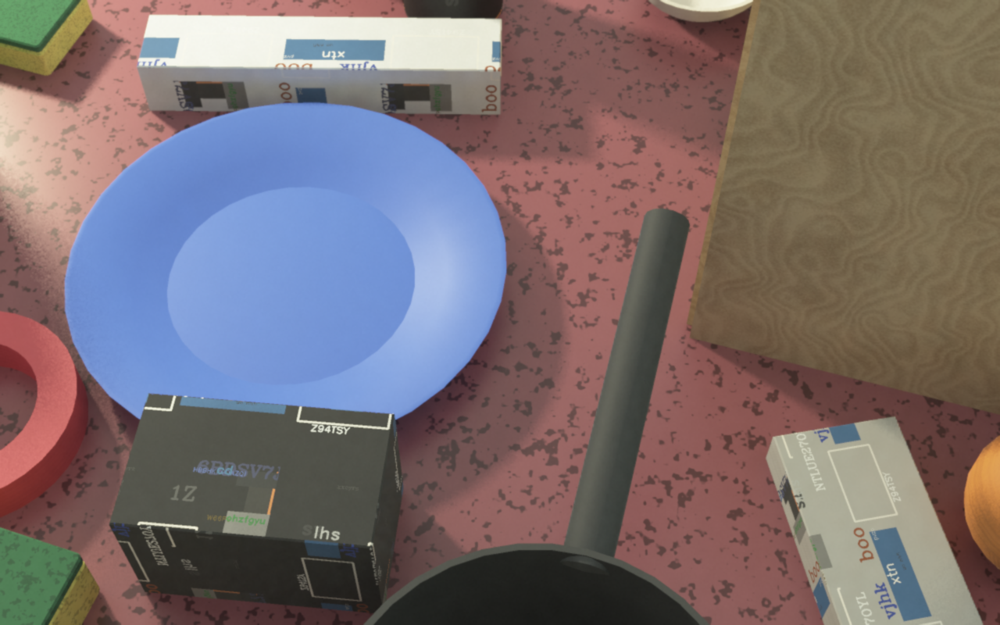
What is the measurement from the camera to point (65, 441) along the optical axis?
26.06 inches

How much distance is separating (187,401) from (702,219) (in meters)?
0.323

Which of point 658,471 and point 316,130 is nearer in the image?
point 658,471

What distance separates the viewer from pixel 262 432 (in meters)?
0.600

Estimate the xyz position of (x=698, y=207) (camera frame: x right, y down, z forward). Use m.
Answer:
(0.117, -0.062, 0.775)

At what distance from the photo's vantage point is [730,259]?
0.658m

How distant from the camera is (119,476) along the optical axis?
2.197ft

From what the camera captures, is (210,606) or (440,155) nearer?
(210,606)

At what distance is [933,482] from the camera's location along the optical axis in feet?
2.194

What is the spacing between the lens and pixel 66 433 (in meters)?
0.660

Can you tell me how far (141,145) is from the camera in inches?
31.58

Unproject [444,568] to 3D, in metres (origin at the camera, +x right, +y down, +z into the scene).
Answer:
(-0.023, 0.105, 0.538)

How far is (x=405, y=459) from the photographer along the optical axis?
67.6 centimetres

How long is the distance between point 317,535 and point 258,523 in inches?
1.07

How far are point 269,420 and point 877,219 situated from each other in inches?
11.60

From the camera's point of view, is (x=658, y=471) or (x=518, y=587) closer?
(x=518, y=587)

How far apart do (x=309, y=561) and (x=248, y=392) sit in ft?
0.445
